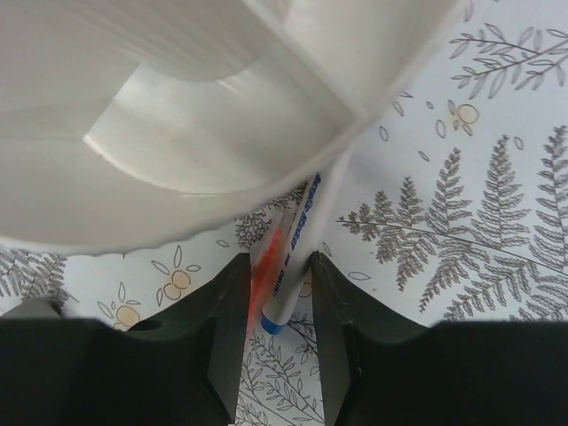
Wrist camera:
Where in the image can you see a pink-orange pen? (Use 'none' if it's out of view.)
(x=264, y=266)
